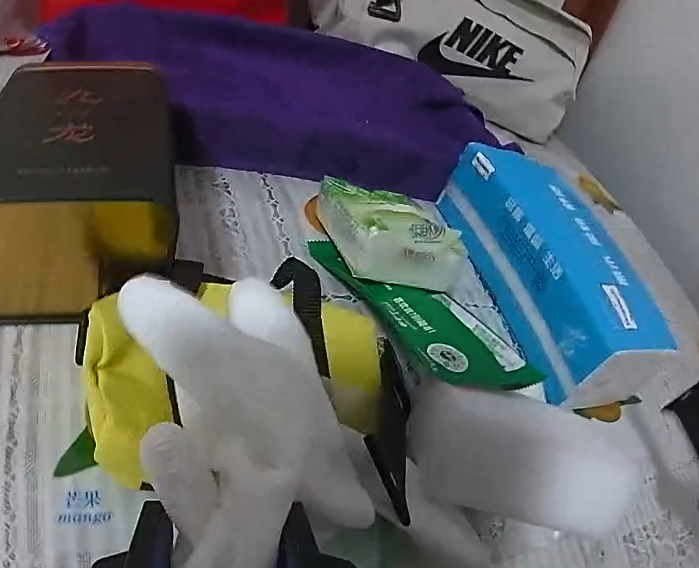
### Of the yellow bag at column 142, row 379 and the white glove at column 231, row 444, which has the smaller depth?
The white glove

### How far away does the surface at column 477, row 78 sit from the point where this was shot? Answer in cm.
49.5 cm

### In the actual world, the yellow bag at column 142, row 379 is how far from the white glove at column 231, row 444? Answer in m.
0.050 m

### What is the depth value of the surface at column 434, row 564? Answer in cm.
16.0 cm

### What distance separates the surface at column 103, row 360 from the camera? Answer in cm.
13.3 cm

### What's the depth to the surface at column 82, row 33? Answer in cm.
32.0 cm

